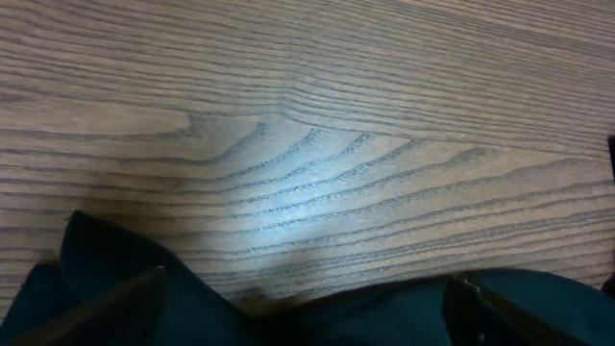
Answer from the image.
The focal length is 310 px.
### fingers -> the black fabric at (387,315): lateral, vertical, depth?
0.046 m to the right / 0.077 m down / 0.052 m forward

